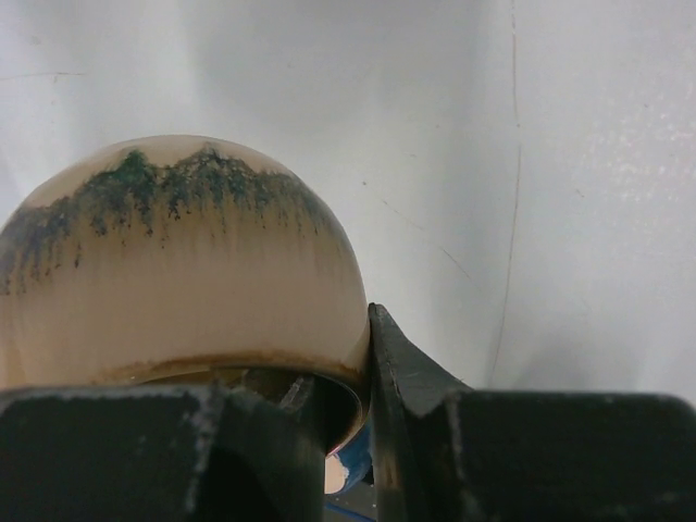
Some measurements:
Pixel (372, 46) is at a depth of 8.2 in.
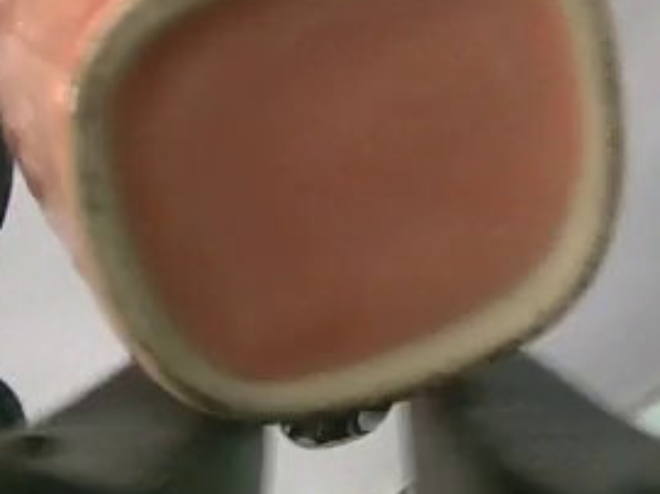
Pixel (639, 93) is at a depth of 26.1 in.
